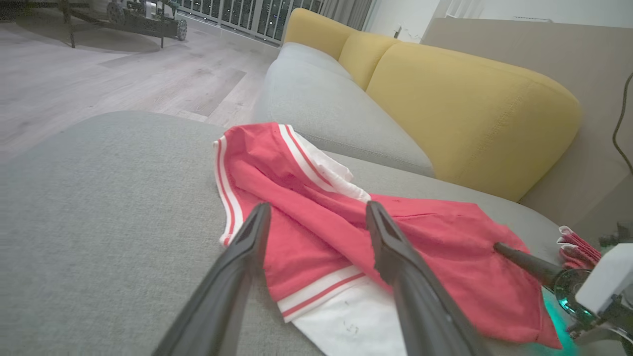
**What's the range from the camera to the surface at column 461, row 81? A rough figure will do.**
79 centimetres.

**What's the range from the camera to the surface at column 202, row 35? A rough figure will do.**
299 centimetres.

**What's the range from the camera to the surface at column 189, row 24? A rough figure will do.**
319 centimetres.

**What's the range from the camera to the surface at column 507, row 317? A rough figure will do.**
23 centimetres.

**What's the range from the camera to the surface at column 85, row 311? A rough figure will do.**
15 centimetres.

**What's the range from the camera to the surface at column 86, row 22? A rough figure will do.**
188 centimetres.

